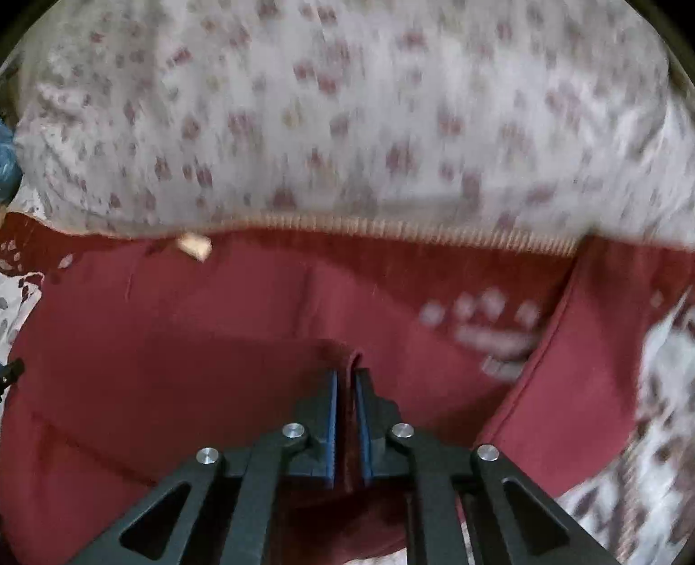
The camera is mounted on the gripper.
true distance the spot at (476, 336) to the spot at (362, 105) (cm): 21.2
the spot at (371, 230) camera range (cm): 25.4
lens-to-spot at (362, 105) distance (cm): 21.2
